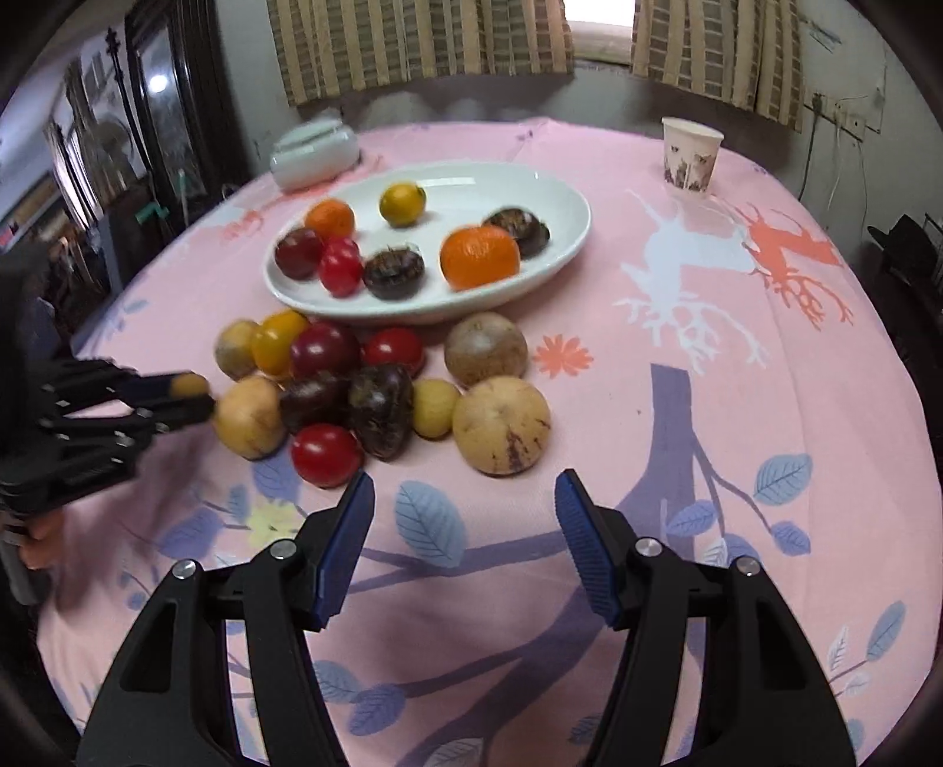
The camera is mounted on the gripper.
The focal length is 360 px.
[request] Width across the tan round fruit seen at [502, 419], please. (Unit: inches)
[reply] 1.6 in
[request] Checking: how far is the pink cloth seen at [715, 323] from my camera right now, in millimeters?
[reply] 193 mm
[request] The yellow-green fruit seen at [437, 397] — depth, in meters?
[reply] 0.162 m
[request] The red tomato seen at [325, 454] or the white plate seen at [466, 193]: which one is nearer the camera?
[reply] The red tomato
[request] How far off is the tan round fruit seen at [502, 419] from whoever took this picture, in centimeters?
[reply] 13.9 cm
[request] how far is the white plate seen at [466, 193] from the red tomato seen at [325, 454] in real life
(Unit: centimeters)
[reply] 28.0 cm
